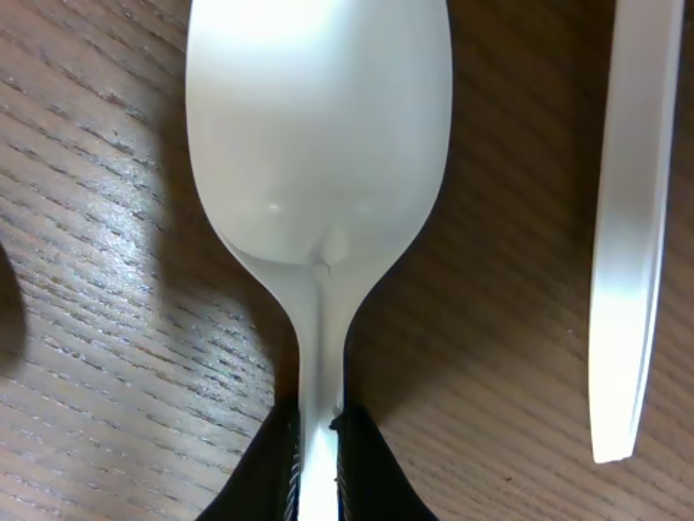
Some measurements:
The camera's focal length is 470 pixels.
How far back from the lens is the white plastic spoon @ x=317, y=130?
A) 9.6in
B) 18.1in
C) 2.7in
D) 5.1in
C
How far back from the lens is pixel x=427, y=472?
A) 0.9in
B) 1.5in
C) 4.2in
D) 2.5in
C
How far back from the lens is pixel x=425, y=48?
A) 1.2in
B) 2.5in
B
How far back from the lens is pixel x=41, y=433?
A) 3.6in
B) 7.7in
A
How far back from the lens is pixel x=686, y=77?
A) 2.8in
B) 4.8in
A
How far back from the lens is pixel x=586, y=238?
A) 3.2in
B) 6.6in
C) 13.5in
A
